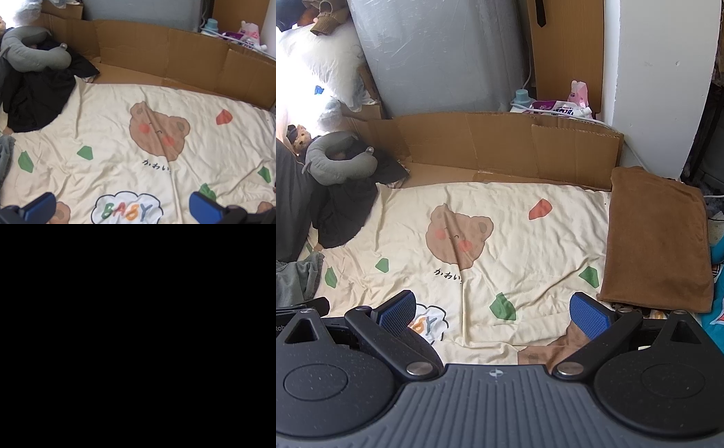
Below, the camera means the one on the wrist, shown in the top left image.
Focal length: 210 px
nearest to cam (the spot at <162, 53>|the cream bear-print sheet at <124, 144>):
the cream bear-print sheet at <124, 144>
nearer item, the spot at <228, 78> vs the spot at <268, 61>:
the spot at <268, 61>
the spot at <158, 69>/the spot at <226, 223> closer to camera:
the spot at <226, 223>
distance camera to the spot at <92, 220>:
46.8 centimeters
depth at the spot at <58, 107>:
69.2 centimeters
the cream bear-print sheet at <124, 144> → the spot at <226, 223> length:
55.4 centimeters
estimated 3D distance, the spot at <158, 69> to the spot at <268, 61>:
44.7 centimeters
